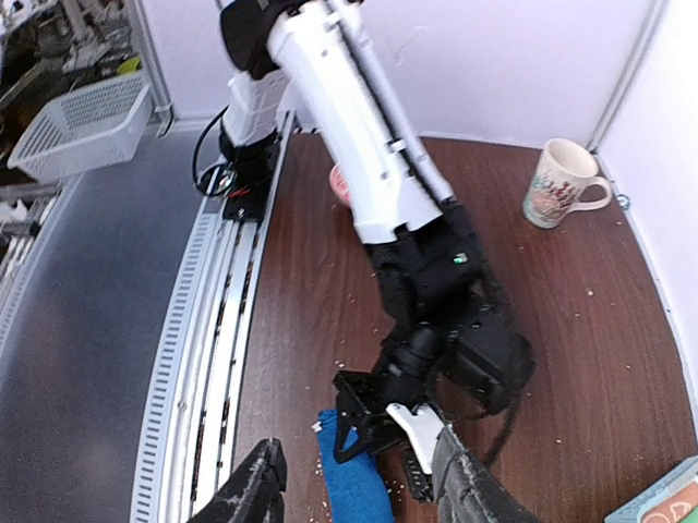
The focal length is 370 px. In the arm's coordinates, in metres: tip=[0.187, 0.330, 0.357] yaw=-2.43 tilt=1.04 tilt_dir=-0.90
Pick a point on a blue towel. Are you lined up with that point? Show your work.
Blue towel: at (357, 493)
Going straight down, the gripper lands at: (342, 481)
Offset right in the image ≈ 0.015 m
Offset up in the image ≈ -0.013 m
Image right, in the arm's axes = (cos(yaw), sin(yaw)) = (cos(-2.43), sin(-2.43)) = (-0.757, -0.653)
Image up, in the arm's axes = (-sin(yaw), cos(yaw)) = (0.653, -0.757)
Move = offset right · image right + offset up · image up = 0.015 · (-0.757, -0.653) + (-0.013) · (0.653, -0.757) = (-0.020, 0.000) m
New position = tip + move = (0.187, 0.330) + (-0.020, 0.000) = (0.167, 0.330) m
Length of the move = √((-0.020)² + 0.000²) = 0.02000 m
Lined up (within 0.02 m)? 0.02000 ≥ 0.02, so no
